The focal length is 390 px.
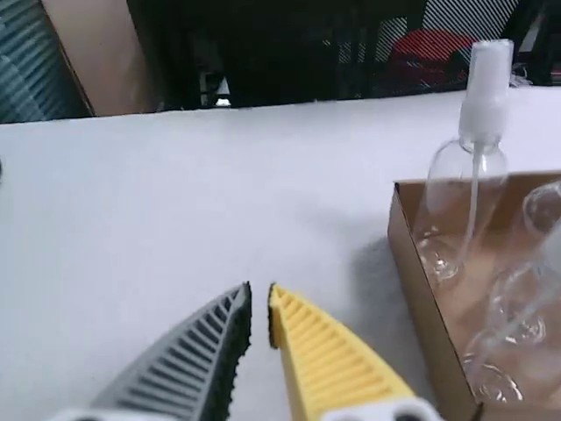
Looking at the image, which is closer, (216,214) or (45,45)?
(216,214)

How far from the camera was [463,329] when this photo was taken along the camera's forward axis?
0.867ft

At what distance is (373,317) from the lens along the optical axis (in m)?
0.274

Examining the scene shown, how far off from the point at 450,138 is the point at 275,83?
0.358 meters

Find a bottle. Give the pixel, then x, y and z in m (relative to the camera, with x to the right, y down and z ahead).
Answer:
(473,167), at (0.108, -0.025, 0.224)

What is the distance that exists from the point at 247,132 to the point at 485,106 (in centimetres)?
29.3

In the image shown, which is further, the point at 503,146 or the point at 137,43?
the point at 137,43

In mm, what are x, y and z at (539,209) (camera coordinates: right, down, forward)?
(134, -1, 206)

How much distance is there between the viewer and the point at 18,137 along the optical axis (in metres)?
0.480

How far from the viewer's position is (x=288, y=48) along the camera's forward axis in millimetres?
632

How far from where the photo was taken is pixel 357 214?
0.347 metres

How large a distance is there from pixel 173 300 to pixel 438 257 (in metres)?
0.198

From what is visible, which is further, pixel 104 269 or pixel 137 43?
pixel 137 43

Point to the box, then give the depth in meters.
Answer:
[422,273], 0.239 meters

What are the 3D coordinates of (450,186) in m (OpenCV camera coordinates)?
(0.101, -0.015, 0.236)

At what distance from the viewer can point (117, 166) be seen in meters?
0.422

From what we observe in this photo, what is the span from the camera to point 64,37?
1.055 m

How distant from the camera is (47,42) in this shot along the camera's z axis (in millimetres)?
1042

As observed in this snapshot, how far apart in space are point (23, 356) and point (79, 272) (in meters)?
0.072
